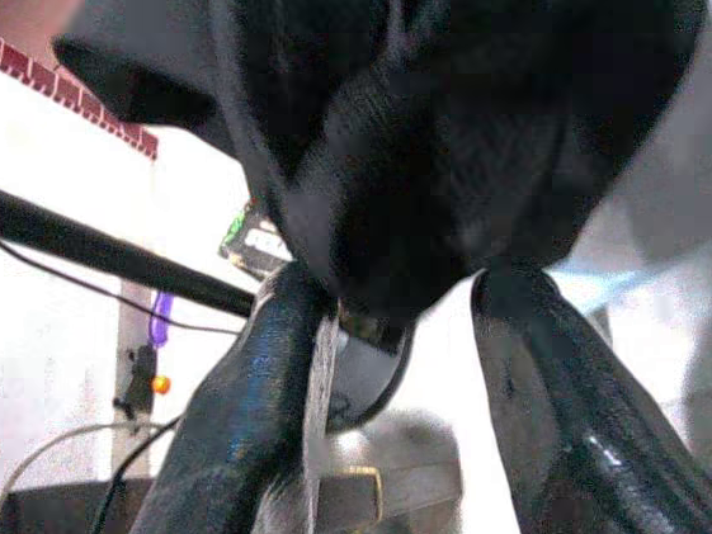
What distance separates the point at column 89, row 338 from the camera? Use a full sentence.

In camera coordinates, the point at column 89, row 338 has a depth of 34.8 in.

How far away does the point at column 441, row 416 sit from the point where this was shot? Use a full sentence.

The camera is separated from the point at column 441, row 416 by 27.6 in.

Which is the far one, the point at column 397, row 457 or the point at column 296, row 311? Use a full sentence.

In this photo, of the point at column 397, row 457 and the point at column 296, row 311, the more distant one is the point at column 397, row 457.

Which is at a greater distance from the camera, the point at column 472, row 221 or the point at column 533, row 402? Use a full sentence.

Out of the point at column 472, row 221 and the point at column 533, row 402, the one further from the camera is the point at column 472, row 221.

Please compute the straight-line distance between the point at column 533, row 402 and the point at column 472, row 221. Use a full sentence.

The distance from the point at column 533, row 402 to the point at column 472, row 221 is 1.3 in.

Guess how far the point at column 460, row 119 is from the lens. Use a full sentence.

The z-distance from the camera to the point at column 460, row 119 is 3.0 in.

